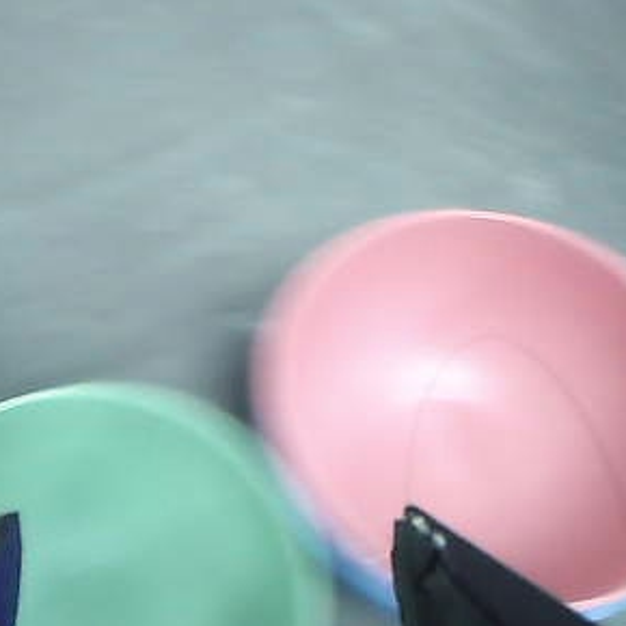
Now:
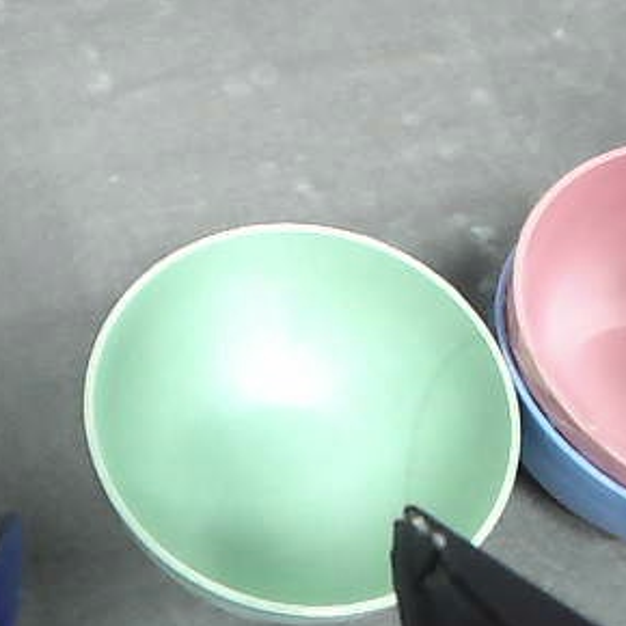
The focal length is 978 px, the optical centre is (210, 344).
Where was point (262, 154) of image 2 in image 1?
[21, 295]
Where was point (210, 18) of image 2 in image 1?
out of view
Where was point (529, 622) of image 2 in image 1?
on the gripper
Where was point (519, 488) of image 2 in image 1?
[345, 597]
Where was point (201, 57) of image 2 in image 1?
out of view
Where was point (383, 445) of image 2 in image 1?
[193, 593]
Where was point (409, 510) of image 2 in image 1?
on the gripper
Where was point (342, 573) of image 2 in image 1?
out of view
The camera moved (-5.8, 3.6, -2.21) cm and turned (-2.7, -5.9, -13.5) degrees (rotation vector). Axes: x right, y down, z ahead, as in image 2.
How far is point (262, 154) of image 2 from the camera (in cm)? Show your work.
In image 1: (21, 295)
Lens distortion: small
Corrected for the turn = (21, 295) rotated by (2.7, 5.9, 13.5) degrees = (144, 219)
Parallax in x = 144 − 262 = -118 px
Pixels from centre = 144 − 210 = -66 px
Depth = (focal length × move right − pixels from centre × move ahead) / parallax = (978 × (-5.8) − (-66) × (-2.21)) / (-118) = (-5672.4 − 145.86) / (-118) = -5818.26 / (-118) = 49.3 cm
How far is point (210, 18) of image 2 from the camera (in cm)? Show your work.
In image 1: out of view, so can't triangulate
Depth by eye ≈ 54.4 cm
